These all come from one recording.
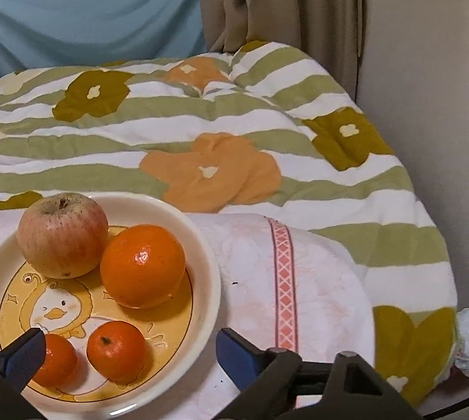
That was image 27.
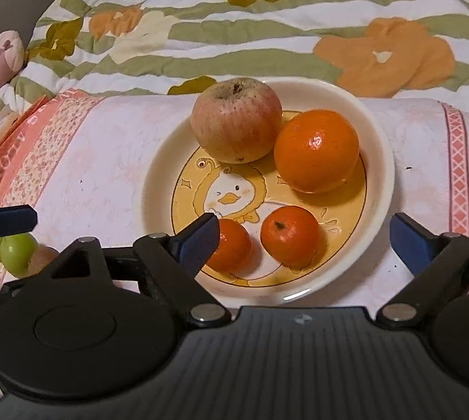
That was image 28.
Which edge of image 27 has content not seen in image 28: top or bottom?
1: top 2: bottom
1: top
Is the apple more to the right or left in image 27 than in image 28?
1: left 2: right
1: left
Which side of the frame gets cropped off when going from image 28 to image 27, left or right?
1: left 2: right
1: left
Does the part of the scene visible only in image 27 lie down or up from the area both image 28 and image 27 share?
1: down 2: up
2: up
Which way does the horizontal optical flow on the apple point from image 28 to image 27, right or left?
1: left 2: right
1: left
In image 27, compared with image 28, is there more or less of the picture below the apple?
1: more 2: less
2: less
